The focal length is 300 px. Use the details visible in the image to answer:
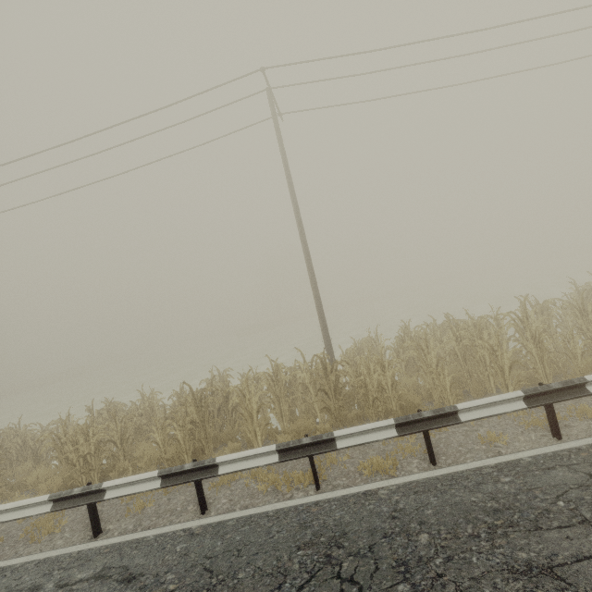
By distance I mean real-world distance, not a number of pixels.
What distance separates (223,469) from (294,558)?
1838mm

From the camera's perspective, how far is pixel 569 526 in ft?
10.2

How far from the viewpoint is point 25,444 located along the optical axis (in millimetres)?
9969

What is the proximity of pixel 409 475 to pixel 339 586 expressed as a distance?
208cm

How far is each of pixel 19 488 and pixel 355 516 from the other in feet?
31.4

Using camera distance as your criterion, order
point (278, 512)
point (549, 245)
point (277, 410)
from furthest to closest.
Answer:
1. point (549, 245)
2. point (277, 410)
3. point (278, 512)

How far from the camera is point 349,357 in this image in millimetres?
10008

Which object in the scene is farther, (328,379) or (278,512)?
(328,379)

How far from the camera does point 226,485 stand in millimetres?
5953

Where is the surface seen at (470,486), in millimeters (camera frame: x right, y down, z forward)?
(2402, 2619, 4078)

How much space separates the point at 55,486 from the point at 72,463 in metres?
0.53

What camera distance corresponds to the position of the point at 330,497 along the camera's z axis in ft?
15.0

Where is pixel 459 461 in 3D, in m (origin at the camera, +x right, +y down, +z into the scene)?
(2.70, 2.73, 4.89)

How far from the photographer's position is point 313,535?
386cm

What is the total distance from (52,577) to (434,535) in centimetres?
533

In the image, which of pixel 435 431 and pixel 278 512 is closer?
pixel 278 512

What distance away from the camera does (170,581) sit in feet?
12.0

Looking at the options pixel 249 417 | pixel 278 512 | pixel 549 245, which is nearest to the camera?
pixel 278 512

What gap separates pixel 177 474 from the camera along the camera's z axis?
5016 millimetres

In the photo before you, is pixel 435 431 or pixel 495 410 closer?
pixel 495 410
